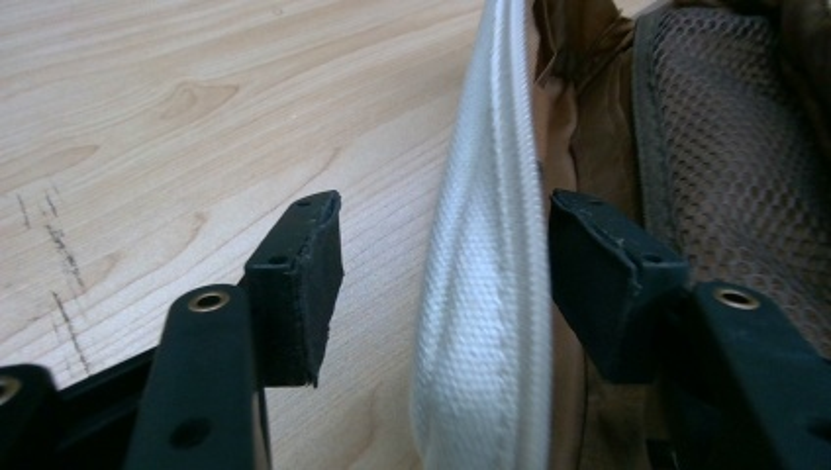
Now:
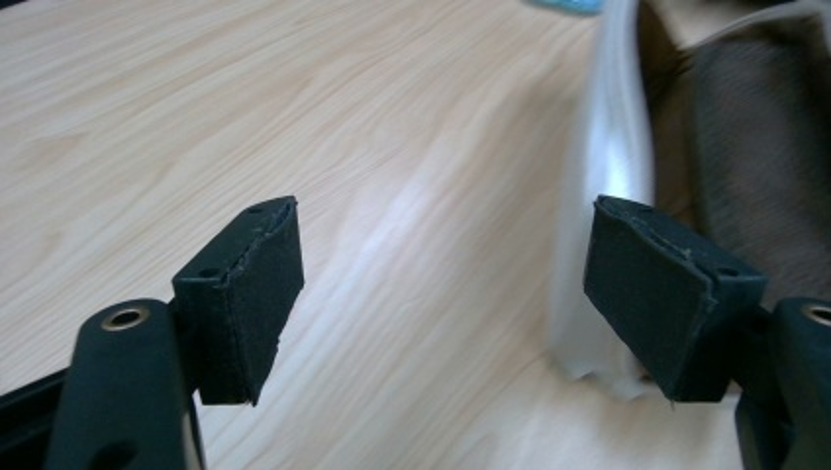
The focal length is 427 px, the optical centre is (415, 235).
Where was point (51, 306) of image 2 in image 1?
hidden
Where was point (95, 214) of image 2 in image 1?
[248, 198]
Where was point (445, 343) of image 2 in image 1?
out of view
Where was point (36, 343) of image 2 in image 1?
hidden
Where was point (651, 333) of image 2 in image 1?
on the gripper
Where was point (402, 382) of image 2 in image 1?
out of view
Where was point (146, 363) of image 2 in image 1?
on the gripper
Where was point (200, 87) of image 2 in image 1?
[377, 55]
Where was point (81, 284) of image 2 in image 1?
hidden
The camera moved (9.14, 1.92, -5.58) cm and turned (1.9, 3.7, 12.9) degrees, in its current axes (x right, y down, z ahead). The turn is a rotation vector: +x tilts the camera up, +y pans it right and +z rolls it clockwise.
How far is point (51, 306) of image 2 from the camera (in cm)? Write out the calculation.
In image 1: hidden, so can't triangulate
Depth: about 19.8 cm
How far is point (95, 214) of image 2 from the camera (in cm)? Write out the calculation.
In image 1: (248, 198)
Lens distortion: small
With the camera's turn undone = (248, 198) rotated by (-1.9, -3.7, -12.9) degrees = (213, 254)
Disparity in x = 213 - 95 = 118 px
Pixels from centre = 213 - 415 = -202 px
Depth = (focal length * move right - pixels from centre * move ahead) / disparity = (427 * 9.14 - (-202) * (-5.58)) / 118 = (3902.78 - 1127.16) / 118 = 2775.62 / 118 = 23.5 cm
